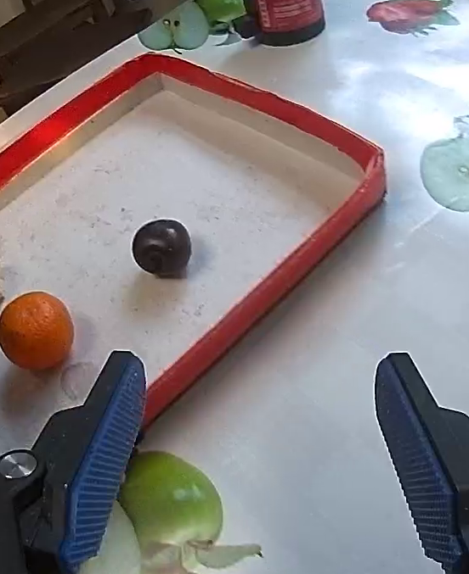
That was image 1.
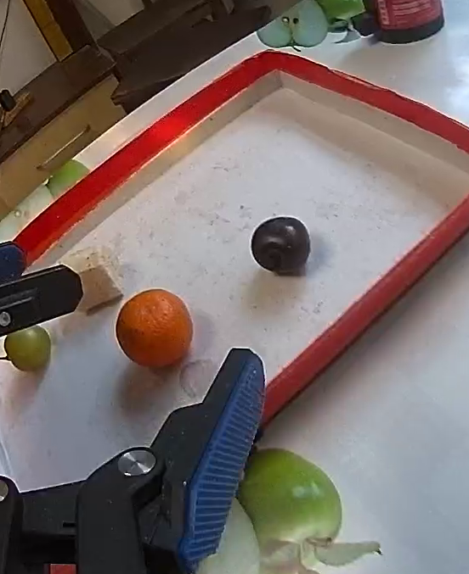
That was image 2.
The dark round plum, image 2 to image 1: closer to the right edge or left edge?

left edge

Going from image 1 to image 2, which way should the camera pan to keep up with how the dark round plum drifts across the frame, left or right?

right

